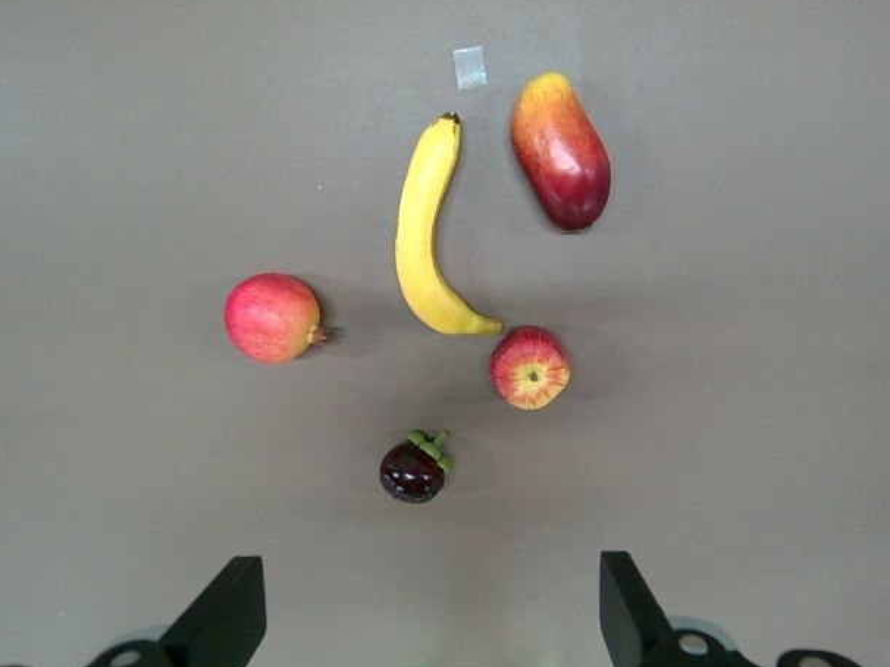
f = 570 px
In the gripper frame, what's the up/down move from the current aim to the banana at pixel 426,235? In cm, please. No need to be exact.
13 up
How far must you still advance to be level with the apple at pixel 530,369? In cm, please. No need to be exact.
31
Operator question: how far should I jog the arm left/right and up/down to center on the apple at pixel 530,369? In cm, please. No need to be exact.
6 right, 2 up
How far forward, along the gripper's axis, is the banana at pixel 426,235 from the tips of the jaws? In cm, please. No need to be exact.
32
